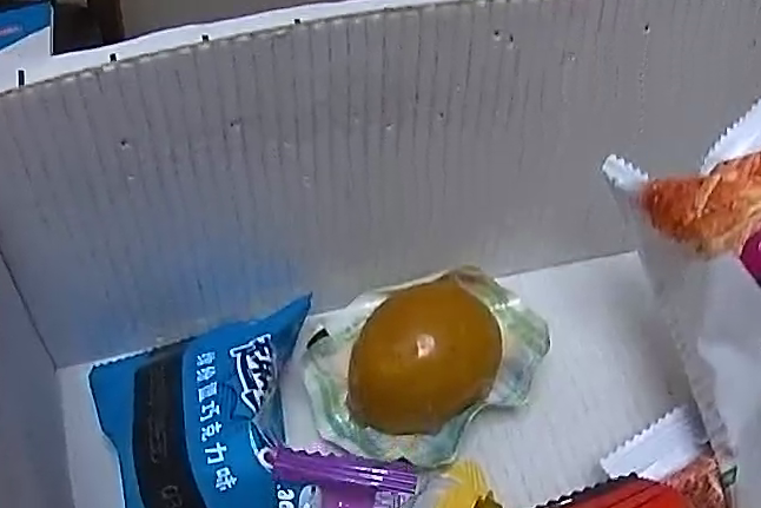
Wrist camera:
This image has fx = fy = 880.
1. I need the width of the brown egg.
46 millimeters
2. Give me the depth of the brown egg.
228 millimeters
